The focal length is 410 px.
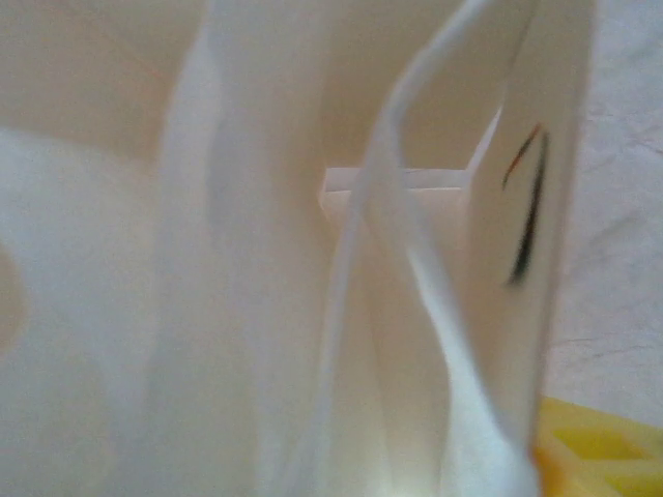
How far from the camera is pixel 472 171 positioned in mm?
130

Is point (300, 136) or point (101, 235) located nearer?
point (300, 136)

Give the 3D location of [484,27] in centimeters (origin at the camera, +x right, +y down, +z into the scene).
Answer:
(4.8, -6.8, 12.3)

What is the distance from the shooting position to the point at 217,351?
14.5 cm

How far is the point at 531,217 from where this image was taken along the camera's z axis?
0.412 ft

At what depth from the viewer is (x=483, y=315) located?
12.6 cm

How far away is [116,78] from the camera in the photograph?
163 mm

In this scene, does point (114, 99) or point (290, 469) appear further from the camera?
point (114, 99)

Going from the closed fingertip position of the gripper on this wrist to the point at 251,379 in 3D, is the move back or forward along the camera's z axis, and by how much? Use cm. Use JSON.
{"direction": "forward", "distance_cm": 4.7}

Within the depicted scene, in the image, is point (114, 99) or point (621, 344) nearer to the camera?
point (621, 344)

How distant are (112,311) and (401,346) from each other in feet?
0.367

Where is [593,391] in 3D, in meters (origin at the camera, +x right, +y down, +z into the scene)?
(0.079, 0.042, 0.119)

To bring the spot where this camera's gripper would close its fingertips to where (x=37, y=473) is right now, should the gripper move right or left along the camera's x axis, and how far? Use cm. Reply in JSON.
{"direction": "left", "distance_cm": 4.2}

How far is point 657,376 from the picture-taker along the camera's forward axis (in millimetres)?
116

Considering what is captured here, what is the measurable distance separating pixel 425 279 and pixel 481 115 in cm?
5.6

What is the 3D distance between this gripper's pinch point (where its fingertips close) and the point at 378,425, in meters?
0.043

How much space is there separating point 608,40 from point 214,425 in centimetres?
18.0

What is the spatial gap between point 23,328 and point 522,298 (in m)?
0.188

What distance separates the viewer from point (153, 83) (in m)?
0.160

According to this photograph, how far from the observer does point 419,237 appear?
125 mm

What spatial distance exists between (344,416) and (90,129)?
149 millimetres

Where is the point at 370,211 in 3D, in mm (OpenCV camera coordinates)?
(14, -12, 132)

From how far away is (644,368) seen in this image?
0.383 feet

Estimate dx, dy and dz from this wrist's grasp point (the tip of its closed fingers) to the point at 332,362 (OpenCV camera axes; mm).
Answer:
(0, 2, 41)

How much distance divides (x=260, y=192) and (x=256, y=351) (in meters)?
0.056
